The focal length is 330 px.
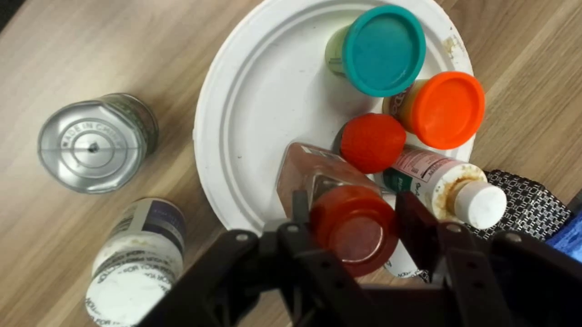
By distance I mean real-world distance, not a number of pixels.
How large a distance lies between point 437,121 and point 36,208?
26.6cm

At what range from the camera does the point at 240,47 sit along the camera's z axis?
20.4cm

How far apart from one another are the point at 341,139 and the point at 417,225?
0.360 ft

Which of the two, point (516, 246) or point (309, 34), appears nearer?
point (516, 246)

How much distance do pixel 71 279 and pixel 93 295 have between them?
0.332ft

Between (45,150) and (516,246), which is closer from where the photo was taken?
(516,246)

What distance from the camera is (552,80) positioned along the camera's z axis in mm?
301

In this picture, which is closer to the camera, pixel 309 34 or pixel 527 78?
pixel 309 34

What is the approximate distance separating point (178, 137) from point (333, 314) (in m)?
0.18

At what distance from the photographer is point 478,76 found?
0.28 metres

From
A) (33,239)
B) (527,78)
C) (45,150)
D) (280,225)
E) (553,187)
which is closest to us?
(280,225)

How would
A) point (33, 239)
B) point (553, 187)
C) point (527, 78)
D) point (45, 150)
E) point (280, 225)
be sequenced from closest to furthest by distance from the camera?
point (280, 225)
point (45, 150)
point (33, 239)
point (527, 78)
point (553, 187)

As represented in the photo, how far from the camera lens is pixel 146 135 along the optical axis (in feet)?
0.60

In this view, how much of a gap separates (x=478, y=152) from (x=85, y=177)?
0.989ft

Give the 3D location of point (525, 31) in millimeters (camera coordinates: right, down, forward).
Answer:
(195, -112, 280)

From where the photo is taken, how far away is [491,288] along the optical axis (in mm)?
87

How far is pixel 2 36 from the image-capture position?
7.50 inches

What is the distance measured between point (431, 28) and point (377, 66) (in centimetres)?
7.1

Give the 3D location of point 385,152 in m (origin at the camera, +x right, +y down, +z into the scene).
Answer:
(0.062, -0.009, 0.222)

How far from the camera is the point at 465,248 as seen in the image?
0.11 metres

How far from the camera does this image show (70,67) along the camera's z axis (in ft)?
0.67

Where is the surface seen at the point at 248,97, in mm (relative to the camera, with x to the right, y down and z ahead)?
(-30, -47, 229)

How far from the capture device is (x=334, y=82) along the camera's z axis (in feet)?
0.81
